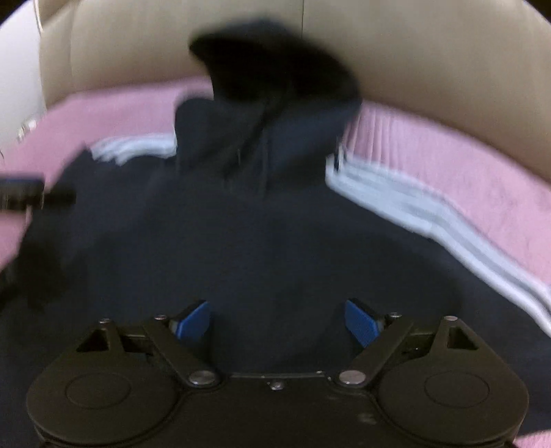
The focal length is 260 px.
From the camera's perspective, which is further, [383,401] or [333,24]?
[333,24]

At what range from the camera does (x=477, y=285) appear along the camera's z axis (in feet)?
0.512

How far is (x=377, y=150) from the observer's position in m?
0.264

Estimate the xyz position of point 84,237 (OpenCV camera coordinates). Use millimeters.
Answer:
(-211, -4, 214)

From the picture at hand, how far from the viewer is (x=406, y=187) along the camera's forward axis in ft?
0.739

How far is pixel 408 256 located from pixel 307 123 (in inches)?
7.54

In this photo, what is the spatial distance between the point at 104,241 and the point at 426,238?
29.9 cm

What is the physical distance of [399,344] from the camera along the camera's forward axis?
2.76 inches

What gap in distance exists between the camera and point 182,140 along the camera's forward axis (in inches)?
10.58

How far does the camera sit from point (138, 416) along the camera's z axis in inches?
1.48

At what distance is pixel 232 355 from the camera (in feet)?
0.490

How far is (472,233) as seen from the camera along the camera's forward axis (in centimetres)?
18.6

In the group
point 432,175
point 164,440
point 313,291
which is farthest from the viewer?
point 432,175

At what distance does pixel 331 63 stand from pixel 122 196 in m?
0.311

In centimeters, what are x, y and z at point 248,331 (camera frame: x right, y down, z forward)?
(-2.1, 5.9, 16.0)

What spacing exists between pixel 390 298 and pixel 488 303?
0.088 m

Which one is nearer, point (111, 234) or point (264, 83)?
point (111, 234)

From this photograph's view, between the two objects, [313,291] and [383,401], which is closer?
[383,401]

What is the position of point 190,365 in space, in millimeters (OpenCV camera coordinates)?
(-25, 34, 61)

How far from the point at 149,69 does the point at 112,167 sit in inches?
12.84

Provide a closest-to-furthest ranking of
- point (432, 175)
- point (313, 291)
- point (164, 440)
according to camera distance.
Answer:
point (164, 440) < point (313, 291) < point (432, 175)

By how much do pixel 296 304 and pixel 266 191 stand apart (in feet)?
0.361

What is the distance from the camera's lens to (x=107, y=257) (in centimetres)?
19.9
